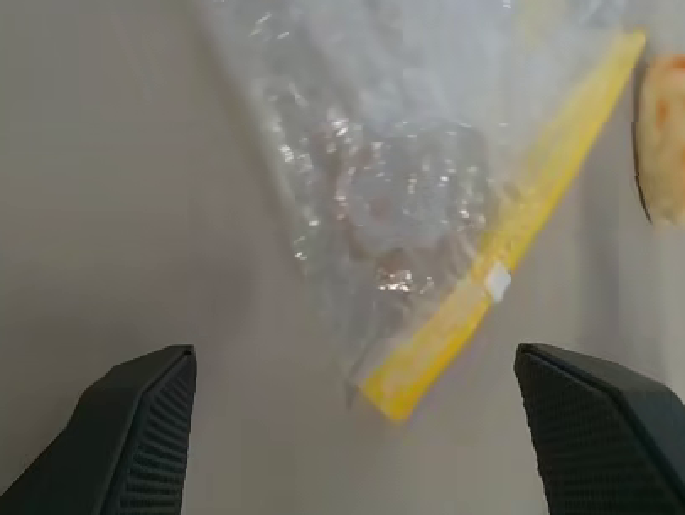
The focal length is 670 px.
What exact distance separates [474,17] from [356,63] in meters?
0.059

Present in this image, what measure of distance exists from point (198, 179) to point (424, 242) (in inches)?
2.87

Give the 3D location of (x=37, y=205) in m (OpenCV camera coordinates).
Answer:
(-0.042, -0.007, 0.090)

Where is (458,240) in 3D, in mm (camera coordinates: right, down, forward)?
(31, -4, 183)

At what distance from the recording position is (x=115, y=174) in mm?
100

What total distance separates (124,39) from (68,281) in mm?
39

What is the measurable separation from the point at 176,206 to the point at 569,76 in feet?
0.605

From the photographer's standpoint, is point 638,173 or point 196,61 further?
point 638,173

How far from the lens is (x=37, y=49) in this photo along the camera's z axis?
92mm

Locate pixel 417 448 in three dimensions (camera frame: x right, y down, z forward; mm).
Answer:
(19, 50, 171)

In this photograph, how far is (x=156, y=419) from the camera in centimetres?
8.0

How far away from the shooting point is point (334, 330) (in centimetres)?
14.4

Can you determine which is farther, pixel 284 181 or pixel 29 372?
pixel 284 181

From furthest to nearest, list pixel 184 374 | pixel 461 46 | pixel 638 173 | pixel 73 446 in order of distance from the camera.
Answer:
1. pixel 638 173
2. pixel 461 46
3. pixel 184 374
4. pixel 73 446

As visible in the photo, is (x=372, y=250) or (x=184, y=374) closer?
(x=184, y=374)

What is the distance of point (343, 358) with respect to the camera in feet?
0.479

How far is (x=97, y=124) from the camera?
0.099 meters

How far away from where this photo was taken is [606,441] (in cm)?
7.5

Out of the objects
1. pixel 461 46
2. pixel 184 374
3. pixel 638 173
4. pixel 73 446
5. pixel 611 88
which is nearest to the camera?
pixel 73 446

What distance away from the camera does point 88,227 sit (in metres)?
0.096

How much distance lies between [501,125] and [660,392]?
0.140 m

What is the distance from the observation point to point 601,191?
310 mm

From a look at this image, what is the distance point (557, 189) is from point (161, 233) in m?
0.149
